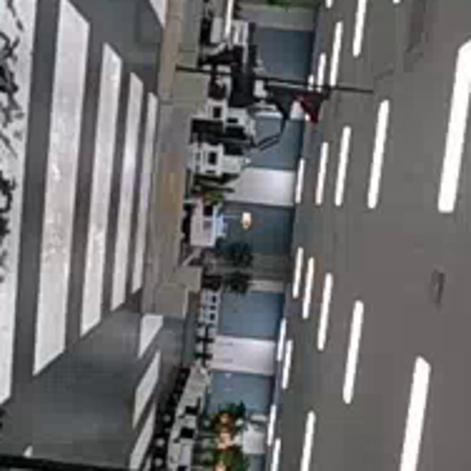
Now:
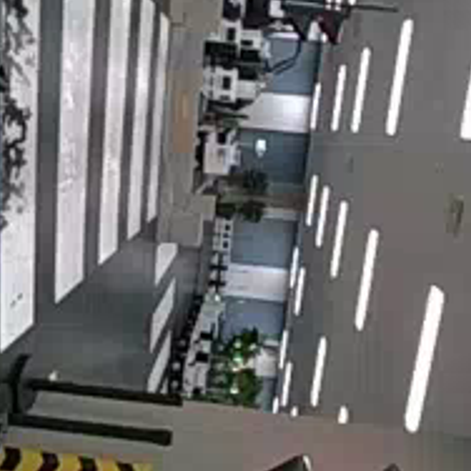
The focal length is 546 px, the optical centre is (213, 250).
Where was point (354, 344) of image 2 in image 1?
[343, 419]
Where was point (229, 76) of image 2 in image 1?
[215, 151]
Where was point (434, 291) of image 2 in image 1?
[420, 363]
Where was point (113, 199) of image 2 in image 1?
[98, 269]
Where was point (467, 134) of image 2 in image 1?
[444, 206]
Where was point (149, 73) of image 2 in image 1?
[136, 149]
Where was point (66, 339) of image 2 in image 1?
[45, 413]
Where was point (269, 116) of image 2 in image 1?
[254, 190]
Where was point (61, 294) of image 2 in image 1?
[40, 365]
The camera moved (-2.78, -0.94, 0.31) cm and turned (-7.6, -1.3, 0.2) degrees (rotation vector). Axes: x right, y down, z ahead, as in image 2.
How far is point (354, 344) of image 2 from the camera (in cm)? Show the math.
Same point in image 1: (343, 419)
Lens distortion: small
Without the rotation = (343, 419) rotated by (7.6, 1.3, -0.2) degrees = (352, 343)
Disparity in x = 352 - 354 = -2 px, too small to triangulate
Depth by eye ≈ 686.6 cm
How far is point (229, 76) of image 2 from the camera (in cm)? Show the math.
Same point in image 1: (215, 151)
Lens distortion: small
Without the rotation = (215, 151) rotated by (7.6, 1.3, -0.2) degrees = (227, 74)
Disparity in x = 227 - 229 = -2 px, too small to triangulate
Depth by eye ≈ 880.5 cm
